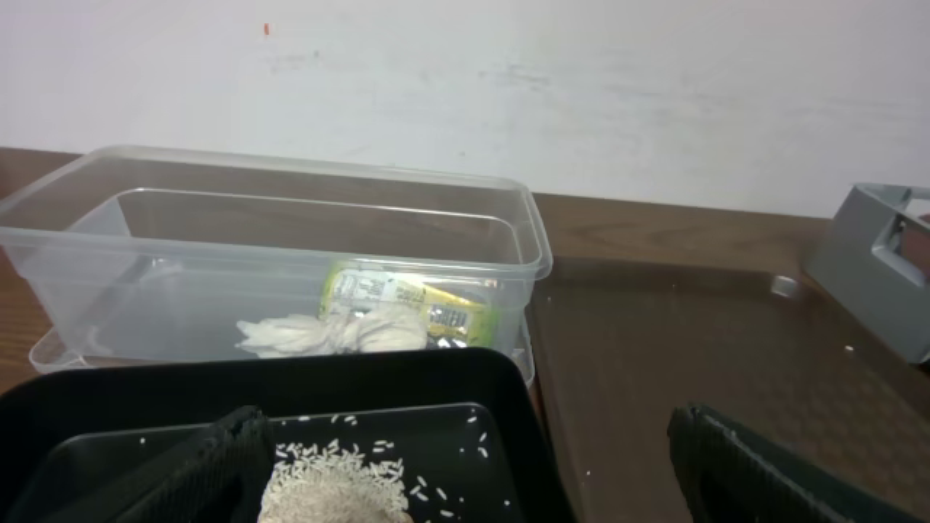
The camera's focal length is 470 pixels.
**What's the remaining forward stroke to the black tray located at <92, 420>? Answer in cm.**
12.4 cm

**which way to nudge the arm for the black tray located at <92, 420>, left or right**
left

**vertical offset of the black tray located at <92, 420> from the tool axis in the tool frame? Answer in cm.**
down: 12.1 cm

